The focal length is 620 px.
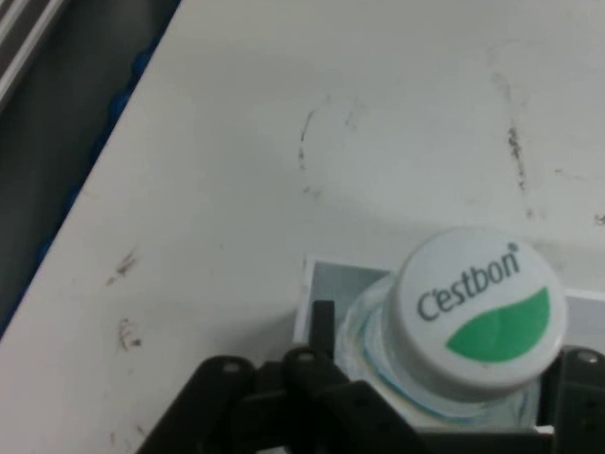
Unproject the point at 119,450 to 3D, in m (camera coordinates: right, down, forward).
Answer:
(-0.085, 0.104, 0.293)

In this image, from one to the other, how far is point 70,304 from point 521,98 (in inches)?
10.90

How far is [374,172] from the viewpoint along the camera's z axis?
0.349 metres

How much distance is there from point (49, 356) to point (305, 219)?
0.146 m

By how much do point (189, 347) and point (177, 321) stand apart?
0.015 meters

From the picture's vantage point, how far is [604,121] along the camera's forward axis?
360 mm

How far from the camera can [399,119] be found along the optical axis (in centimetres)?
36.2

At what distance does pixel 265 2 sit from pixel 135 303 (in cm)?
20.8

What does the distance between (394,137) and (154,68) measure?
0.495 ft

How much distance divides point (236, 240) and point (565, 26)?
24.5 cm

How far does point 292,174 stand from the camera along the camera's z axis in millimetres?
350

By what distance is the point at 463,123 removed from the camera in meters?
0.361

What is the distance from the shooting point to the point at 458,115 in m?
0.363

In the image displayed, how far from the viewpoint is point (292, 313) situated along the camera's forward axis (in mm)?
318

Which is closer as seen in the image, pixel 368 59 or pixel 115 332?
pixel 115 332

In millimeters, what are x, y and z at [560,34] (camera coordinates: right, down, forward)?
(159, -119, 386)

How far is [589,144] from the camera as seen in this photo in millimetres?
355

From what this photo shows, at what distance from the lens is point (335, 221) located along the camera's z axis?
33.8 centimetres

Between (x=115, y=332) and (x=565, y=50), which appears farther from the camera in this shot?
(x=565, y=50)

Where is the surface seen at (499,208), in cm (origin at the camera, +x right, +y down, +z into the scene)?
(10.7, -1.0, 34.0)
